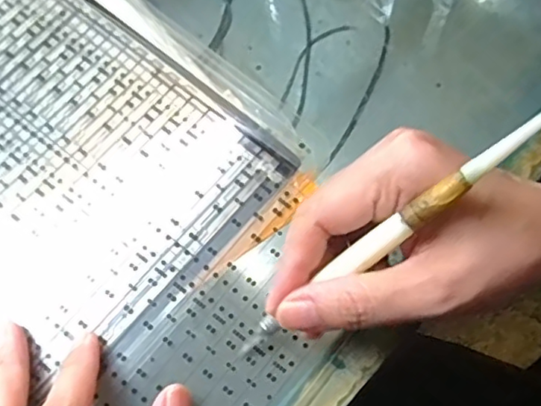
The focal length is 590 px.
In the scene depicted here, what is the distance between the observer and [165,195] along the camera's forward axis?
274 mm

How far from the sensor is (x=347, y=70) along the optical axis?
51.8cm

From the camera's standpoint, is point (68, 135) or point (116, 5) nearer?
point (68, 135)

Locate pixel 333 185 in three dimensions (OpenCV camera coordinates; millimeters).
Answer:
(23, -5, 220)

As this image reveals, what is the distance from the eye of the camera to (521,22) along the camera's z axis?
53.9cm

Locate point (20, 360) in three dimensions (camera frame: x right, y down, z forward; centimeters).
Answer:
(-10.1, 6.4, 23.6)

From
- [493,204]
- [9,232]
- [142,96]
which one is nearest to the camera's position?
[493,204]

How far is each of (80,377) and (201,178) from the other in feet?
0.34

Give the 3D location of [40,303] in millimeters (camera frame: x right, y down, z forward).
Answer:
(-100, 44, 256)

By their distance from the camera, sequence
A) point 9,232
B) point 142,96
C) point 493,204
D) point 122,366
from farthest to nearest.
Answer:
point 142,96
point 9,232
point 122,366
point 493,204

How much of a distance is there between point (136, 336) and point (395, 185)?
126 millimetres

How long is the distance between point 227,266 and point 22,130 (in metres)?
0.12

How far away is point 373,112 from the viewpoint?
500 millimetres

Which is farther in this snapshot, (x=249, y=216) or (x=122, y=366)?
(x=249, y=216)

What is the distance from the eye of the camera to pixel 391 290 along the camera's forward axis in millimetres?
210

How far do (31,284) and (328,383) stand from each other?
0.14 m

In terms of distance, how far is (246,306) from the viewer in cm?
25.6

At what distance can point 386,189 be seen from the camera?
214 mm

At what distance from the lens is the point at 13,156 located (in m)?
0.29

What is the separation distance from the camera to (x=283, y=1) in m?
0.56

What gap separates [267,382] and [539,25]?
0.44 m

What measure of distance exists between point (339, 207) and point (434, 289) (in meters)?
0.04
